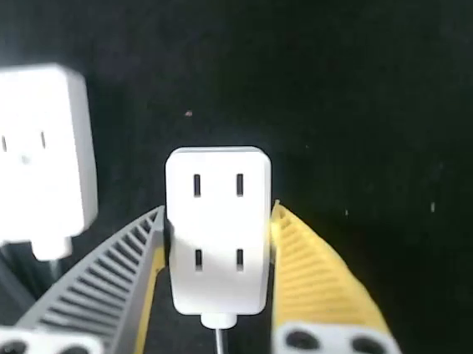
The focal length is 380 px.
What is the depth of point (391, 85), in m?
0.13
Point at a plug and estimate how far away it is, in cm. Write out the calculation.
Position in the image: (217, 185)
Edge pixels: (171, 237), (267, 237)
Size in the image = 267 − 171 = 96 px
Physical size ≈ 2.9 cm
Distance = focal length × physical size ÷ size in the image = 380 × 2.9 ÷ 96 = 11.5 cm
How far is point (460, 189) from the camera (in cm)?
13.1
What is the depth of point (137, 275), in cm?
9.8
